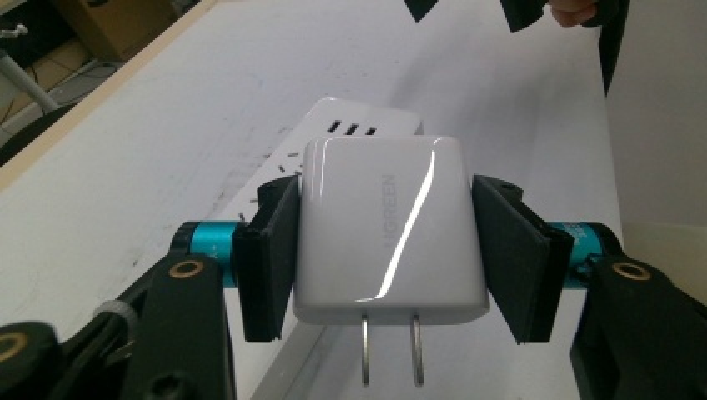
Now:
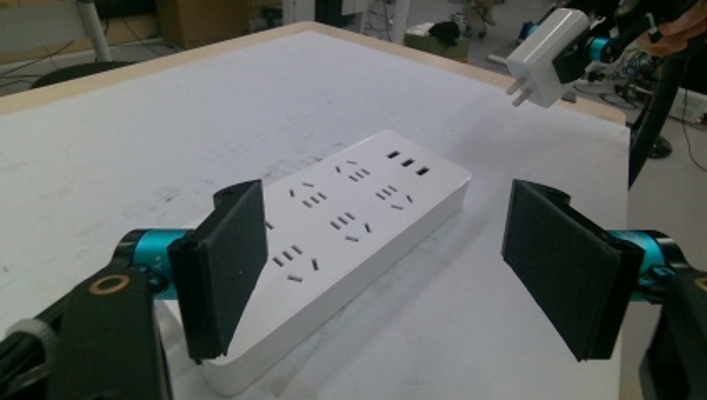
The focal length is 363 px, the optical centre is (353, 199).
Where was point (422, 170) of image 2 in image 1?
[369, 132]
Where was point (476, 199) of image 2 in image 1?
[438, 135]
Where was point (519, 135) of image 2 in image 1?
[468, 38]
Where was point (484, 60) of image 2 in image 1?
out of view
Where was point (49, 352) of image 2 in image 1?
on the gripper
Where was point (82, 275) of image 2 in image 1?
hidden
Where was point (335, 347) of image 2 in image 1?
[337, 358]
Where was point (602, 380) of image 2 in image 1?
hidden
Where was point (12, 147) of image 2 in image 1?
out of view
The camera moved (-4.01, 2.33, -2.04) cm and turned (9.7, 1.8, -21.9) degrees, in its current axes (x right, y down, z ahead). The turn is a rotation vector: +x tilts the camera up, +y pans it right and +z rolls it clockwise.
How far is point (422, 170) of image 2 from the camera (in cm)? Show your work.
Same point in image 1: (369, 132)
Lens distortion: small
Corrected for the turn = (369, 132) rotated by (-9.7, -1.8, 21.9) degrees = (370, 201)
Shift in x = 370 - 422 = -52 px
Pixels from centre = 370 - 353 = 17 px
Depth = (focal length * move right - pixels from centre * move ahead) / shift = (363 * (-4.01) - 17 * (-2.04)) / (-52) = (-1455.63 - (-34.68)) / (-52) = -1420.95 / (-52) = 27.3 cm
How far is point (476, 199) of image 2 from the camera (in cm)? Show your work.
Same point in image 1: (438, 135)
Lens distortion: small
Corrected for the turn = (438, 135) rotated by (-9.7, -1.8, 21.9) degrees = (432, 229)
Shift in x = 432 - 476 = -44 px
Pixels from centre = 432 - 353 = 79 px
Depth = (focal length * move right - pixels from centre * move ahead) / shift = (363 * (-4.01) - 79 * (-2.04)) / (-44) = (-1455.63 - (-161.16)) / (-44) = -1294.47 / (-44) = 29.4 cm
